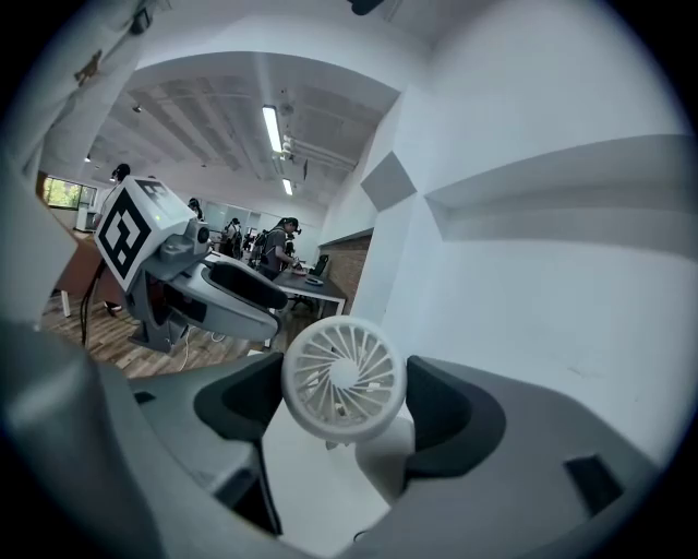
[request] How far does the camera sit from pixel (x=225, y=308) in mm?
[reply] 106 millimetres
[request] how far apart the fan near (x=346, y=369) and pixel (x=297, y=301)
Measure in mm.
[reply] 3906 millimetres
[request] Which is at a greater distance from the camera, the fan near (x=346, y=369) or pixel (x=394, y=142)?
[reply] pixel (x=394, y=142)
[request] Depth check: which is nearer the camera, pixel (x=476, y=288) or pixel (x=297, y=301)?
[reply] pixel (x=476, y=288)
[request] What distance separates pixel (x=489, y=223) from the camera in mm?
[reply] 475 millimetres
